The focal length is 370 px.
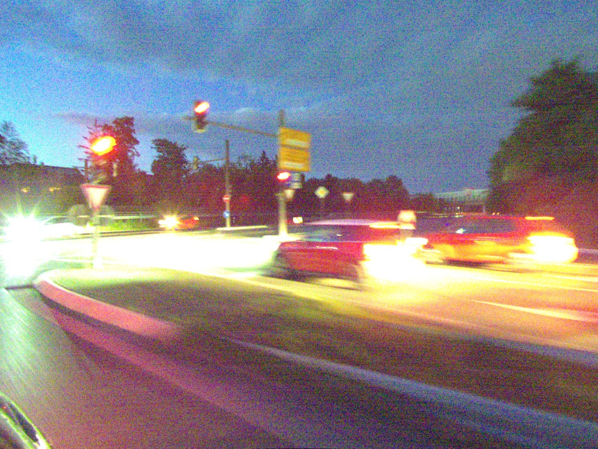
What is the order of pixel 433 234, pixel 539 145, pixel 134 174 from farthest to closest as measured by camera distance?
pixel 134 174, pixel 539 145, pixel 433 234

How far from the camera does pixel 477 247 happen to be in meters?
9.92

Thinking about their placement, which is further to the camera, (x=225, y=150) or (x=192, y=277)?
(x=225, y=150)

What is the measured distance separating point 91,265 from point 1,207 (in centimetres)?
3246

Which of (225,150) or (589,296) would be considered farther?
(225,150)

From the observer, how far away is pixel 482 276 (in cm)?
909

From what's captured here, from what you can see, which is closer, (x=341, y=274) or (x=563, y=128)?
(x=341, y=274)

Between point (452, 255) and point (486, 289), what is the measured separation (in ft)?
9.71

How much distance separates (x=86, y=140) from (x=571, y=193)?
68376 millimetres

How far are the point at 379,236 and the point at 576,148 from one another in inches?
744

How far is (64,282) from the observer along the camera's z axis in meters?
8.23

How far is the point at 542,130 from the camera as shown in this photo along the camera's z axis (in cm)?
2353

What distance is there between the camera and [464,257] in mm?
10210

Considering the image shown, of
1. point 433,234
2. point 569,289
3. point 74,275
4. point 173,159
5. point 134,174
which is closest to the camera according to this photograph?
point 569,289

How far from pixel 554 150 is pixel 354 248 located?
68.2ft

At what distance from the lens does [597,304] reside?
627 centimetres

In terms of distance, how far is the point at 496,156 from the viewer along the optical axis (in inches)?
1749

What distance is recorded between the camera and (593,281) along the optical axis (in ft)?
26.4

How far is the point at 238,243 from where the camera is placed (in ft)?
64.1

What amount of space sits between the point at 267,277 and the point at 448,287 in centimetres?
438

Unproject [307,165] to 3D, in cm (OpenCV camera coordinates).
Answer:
(49, -341, 2232)

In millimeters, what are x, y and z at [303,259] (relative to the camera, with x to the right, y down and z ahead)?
(113, 782, 8673)

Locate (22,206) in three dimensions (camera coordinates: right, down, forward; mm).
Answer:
(-27698, -1772, 37758)
